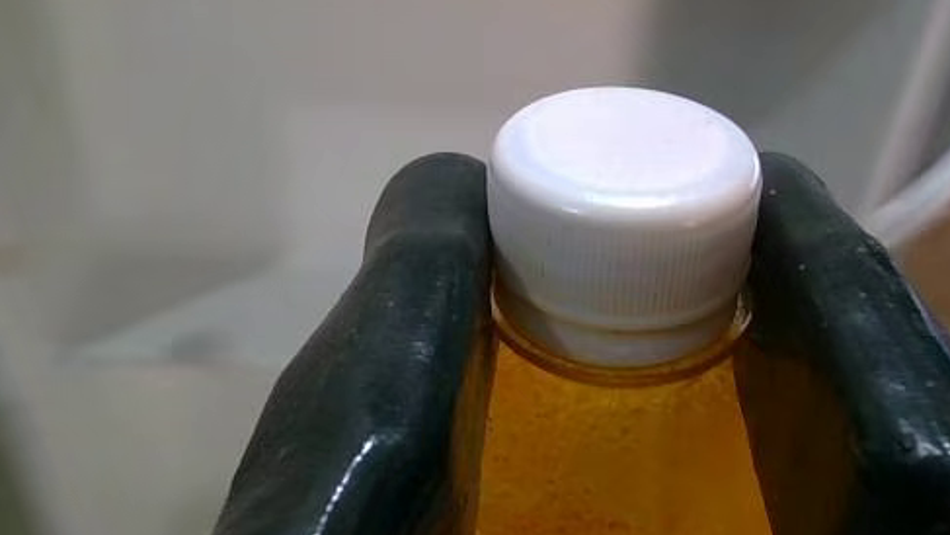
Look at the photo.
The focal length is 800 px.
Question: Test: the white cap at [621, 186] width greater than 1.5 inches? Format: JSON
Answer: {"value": false}

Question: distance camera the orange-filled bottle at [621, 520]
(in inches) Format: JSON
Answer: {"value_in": 3.6}

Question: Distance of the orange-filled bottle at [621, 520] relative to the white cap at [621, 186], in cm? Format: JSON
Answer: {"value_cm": 4.2}

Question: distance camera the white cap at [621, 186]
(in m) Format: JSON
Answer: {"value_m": 0.074}

